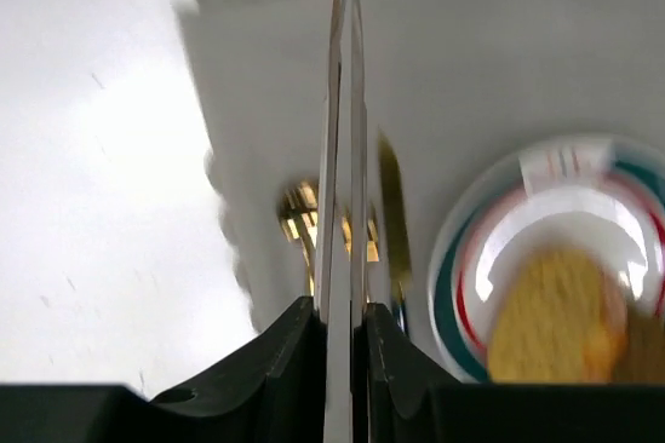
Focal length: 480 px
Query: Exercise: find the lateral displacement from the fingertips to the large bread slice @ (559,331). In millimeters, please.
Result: 137 mm to the right.
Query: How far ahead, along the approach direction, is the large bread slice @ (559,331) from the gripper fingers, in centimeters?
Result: 7.8 cm.
